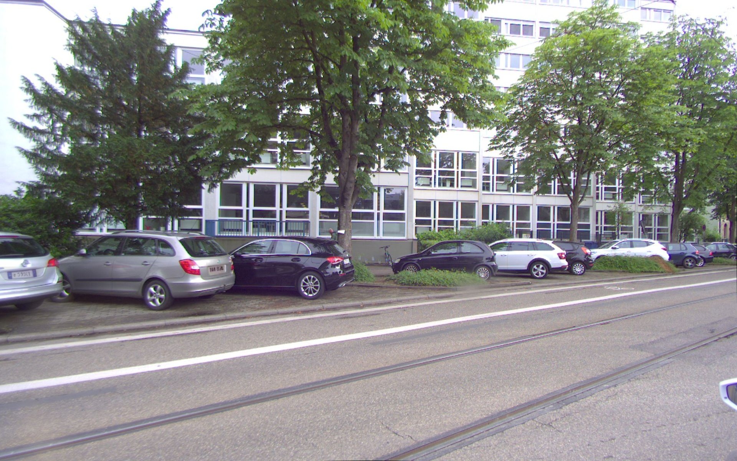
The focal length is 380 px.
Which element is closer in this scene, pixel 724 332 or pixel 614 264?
pixel 724 332

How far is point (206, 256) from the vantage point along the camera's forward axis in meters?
7.67

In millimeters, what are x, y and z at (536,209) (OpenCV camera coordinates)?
(16053, -2243, 36810)

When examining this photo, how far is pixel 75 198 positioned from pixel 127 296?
16.2ft

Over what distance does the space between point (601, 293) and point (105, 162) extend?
1447 cm

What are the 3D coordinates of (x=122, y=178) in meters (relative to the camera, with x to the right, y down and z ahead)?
(-7.55, -1.58, 11.48)

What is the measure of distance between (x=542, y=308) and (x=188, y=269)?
282 inches

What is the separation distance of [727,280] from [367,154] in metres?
13.5

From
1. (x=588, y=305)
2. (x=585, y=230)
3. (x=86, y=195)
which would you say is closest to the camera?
(x=588, y=305)

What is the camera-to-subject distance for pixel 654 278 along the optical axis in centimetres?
1384

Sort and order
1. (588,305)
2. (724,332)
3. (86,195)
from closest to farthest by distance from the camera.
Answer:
(724,332) → (588,305) → (86,195)

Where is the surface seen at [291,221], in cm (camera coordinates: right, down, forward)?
(-452, -65, 2131)

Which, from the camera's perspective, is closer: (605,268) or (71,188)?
(71,188)

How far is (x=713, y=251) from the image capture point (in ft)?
90.5

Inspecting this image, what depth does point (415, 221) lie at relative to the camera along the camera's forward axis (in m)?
33.9

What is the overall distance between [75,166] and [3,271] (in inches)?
232

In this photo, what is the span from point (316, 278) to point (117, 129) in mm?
7802

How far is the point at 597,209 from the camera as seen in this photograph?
3715 centimetres

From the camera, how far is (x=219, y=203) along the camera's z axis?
21.3 meters

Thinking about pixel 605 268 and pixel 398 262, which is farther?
pixel 605 268

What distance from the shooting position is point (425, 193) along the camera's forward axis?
29.2m

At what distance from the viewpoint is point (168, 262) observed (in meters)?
7.32

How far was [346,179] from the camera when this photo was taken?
37.9ft
